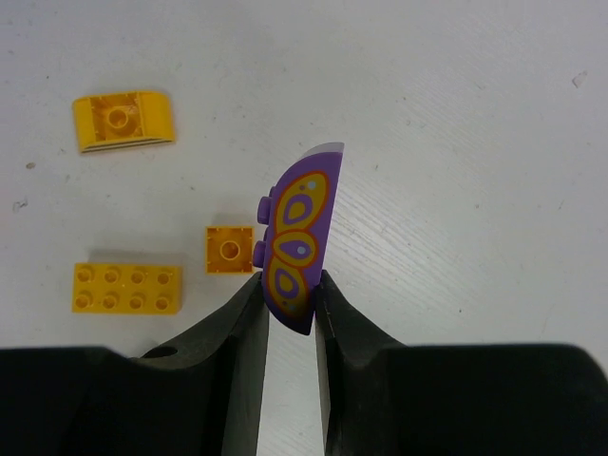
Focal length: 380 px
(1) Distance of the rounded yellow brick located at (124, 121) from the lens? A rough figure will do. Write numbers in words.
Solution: Two hundred forty-two millimetres
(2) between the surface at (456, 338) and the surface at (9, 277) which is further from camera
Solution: The surface at (456, 338)
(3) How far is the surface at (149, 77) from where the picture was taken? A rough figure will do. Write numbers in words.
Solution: Two hundred sixty-four millimetres
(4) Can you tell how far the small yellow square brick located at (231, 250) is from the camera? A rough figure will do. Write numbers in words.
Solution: Two hundred forty-seven millimetres
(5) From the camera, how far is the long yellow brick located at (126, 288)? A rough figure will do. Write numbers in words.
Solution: Two hundred thirty-nine millimetres
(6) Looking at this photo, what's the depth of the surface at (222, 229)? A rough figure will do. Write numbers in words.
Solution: Two hundred forty-seven millimetres
